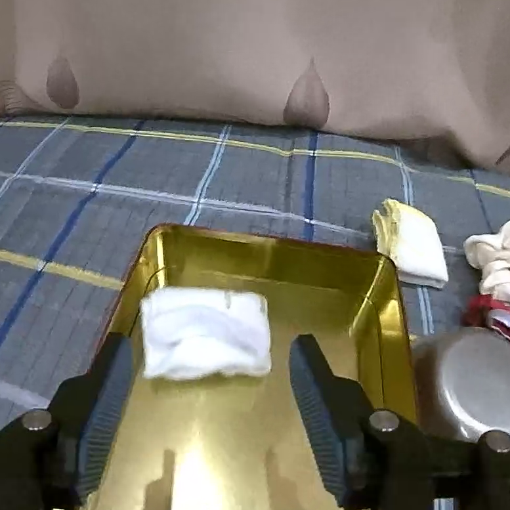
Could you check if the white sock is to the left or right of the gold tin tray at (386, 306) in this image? Left.
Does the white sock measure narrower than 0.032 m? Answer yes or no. No.
